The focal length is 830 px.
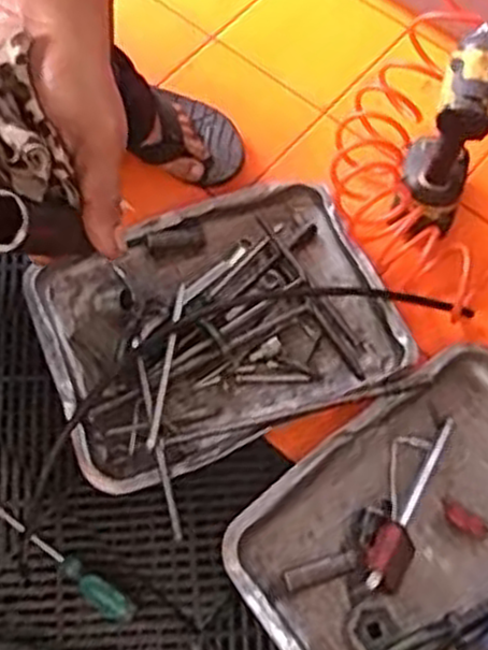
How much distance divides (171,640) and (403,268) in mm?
488

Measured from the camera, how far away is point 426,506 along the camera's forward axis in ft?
3.04

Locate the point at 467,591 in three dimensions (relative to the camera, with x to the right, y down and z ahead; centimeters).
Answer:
(22.3, 26.7, 88.4)

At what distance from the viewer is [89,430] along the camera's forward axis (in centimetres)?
89.9

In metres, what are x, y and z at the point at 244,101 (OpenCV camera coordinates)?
(0.000, -0.311, 1.131)

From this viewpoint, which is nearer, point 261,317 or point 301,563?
point 301,563

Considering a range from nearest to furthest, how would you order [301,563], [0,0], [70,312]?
[0,0] → [301,563] → [70,312]

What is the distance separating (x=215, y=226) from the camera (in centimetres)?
102.4

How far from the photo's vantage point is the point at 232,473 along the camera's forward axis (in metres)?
0.93

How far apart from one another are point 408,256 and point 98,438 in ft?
1.38

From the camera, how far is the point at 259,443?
946 mm

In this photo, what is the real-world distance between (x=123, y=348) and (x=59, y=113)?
0.57 meters

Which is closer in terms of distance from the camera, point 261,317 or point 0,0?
point 0,0

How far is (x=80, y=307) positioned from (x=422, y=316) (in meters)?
0.41

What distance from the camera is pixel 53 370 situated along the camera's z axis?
2.962 feet

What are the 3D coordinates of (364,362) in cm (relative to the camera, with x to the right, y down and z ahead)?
(13.7, 4.1, 97.4)

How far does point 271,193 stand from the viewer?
3.425 ft

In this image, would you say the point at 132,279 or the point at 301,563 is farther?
the point at 132,279

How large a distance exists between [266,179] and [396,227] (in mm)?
173

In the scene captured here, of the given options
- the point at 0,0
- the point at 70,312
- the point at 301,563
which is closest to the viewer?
the point at 0,0

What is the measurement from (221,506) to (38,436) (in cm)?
21.6

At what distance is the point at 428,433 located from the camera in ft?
3.12

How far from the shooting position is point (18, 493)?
0.89 metres
